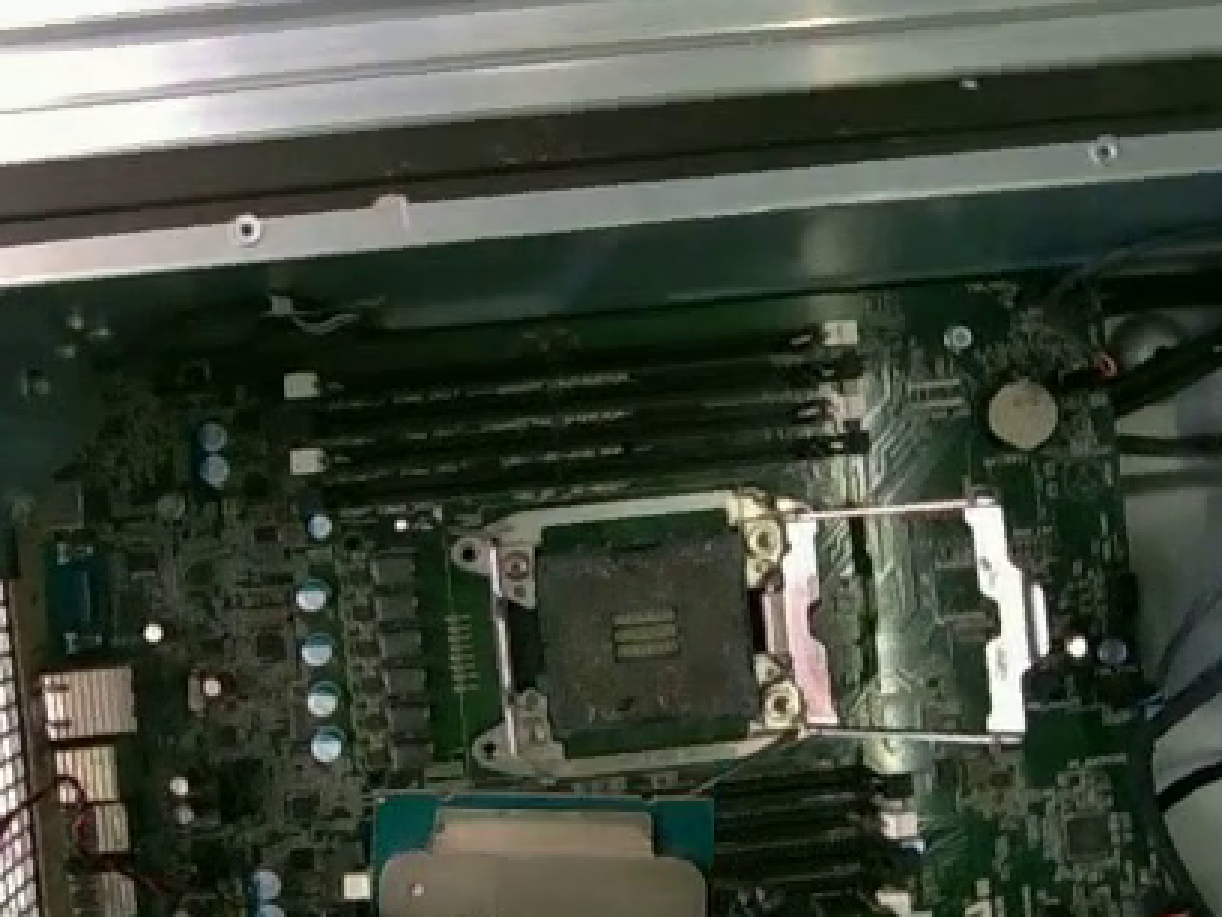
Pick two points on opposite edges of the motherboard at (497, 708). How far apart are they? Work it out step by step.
Physical size: about 30.6 cm
Edge pixels: (36, 730), (1140, 679)
Size in pixels = sqrt((1140 - 36)^2 + (730 - 679)^2) = 1105 px
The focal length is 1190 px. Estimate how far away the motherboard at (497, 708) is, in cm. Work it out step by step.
Depth = focal length * physical size / size in pixels = 1190 * 30.6 / 1105 = 33.0 cm
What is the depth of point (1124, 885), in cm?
33.9
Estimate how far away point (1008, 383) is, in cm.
33.5
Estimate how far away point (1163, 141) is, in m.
0.189
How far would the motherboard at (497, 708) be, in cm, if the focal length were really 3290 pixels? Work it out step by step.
Depth = focal length * physical size / size in pixels = 3290 * 30.6 / 1105 = 91.1 cm
